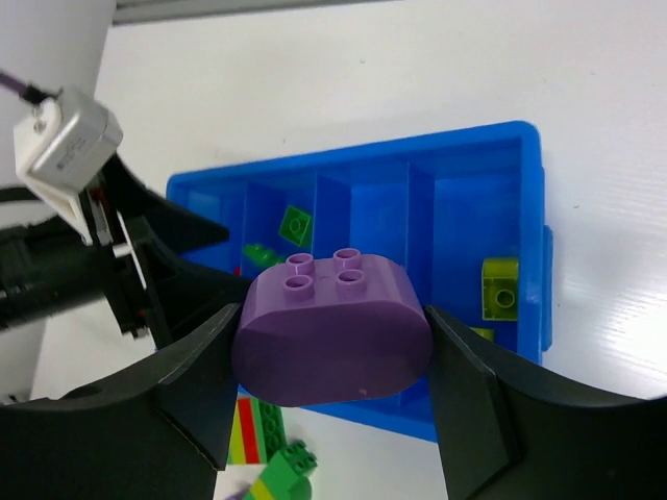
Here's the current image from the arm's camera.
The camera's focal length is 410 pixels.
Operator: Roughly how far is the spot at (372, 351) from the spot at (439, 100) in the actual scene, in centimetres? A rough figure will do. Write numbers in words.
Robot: Thirty centimetres.
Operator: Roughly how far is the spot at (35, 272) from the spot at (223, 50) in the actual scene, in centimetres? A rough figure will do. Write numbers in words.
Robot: Thirty-nine centimetres.
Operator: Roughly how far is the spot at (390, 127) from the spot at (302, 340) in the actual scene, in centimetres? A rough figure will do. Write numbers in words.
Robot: Thirty-one centimetres.
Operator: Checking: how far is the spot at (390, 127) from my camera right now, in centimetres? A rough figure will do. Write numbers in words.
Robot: Thirty-eight centimetres.
